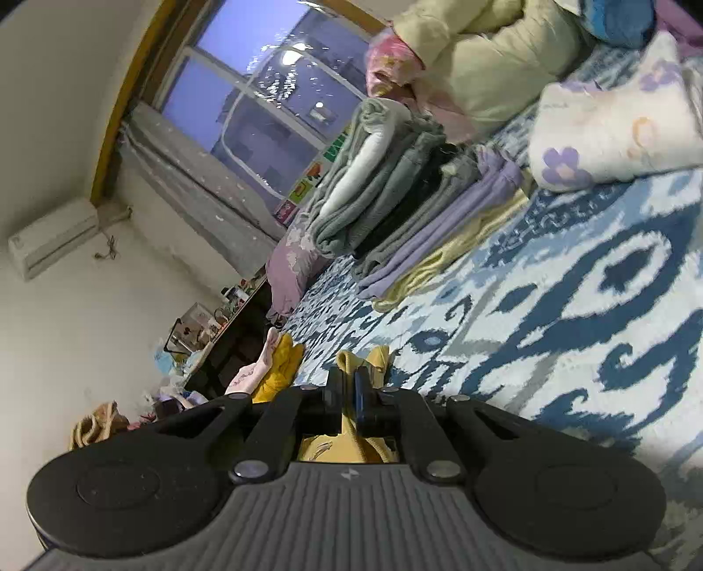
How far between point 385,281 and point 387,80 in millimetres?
474

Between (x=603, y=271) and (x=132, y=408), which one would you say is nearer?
(x=603, y=271)

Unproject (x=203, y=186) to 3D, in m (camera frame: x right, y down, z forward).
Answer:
(-0.915, -0.707, 1.853)

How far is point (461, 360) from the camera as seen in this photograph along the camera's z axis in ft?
0.83

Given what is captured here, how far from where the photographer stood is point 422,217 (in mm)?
395

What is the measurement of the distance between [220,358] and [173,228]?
106.7 centimetres

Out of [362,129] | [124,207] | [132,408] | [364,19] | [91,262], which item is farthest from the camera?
[124,207]

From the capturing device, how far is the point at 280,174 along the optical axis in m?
1.78

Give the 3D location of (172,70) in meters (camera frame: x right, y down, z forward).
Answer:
(-1.164, -1.502, 1.552)

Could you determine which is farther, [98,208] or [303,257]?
[98,208]

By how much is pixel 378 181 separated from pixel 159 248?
244.8 cm

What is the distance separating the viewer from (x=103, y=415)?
48.29 inches

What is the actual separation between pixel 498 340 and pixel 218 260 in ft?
7.30

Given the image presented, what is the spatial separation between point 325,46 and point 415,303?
5.407 ft

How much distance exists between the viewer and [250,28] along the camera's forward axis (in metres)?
1.38

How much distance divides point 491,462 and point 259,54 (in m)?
2.08

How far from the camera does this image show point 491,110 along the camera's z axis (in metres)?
0.61

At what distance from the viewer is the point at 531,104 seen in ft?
1.85

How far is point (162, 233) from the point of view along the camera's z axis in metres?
2.19

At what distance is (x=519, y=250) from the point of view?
284 mm

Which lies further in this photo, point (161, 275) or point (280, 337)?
point (161, 275)

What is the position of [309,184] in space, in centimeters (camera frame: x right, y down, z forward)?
(-21.3, -63.2, 175.0)

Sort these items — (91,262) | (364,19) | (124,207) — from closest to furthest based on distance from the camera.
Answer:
(364,19)
(91,262)
(124,207)
